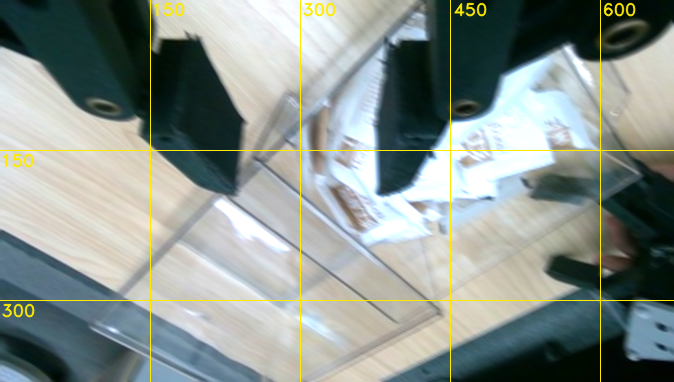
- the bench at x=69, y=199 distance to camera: 0.319 meters.
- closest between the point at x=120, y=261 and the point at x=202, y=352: The point at x=202, y=352.
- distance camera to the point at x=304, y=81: 0.254 meters.
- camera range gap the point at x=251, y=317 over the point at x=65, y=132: 0.065 meters.
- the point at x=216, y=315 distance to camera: 0.320 meters.
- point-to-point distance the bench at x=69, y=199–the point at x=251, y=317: 0.205 meters.
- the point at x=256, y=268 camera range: 0.355 meters.
